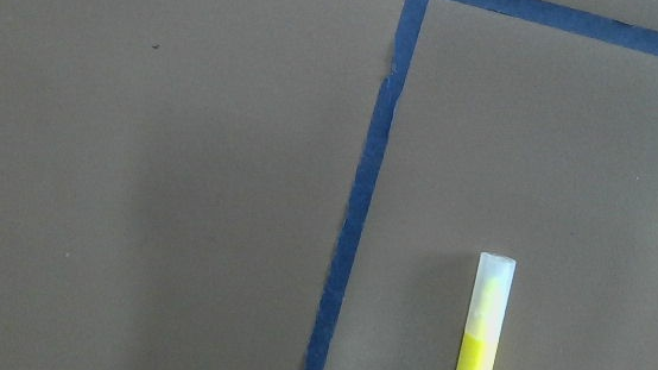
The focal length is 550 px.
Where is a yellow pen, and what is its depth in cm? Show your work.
Location: (494, 275)
Opposite edges: (461, 349), (494, 356)
Size in the image = sqrt((494 - 461)**2 + (356 - 349)**2) = 34 px
Physical size ~ 1.5 cm
Depth = focal length * physical size / size in the image = 550 * 1.5 / 34 = 24.3 cm
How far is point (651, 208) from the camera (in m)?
0.24
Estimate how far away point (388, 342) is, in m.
0.25
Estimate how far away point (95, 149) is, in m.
0.26
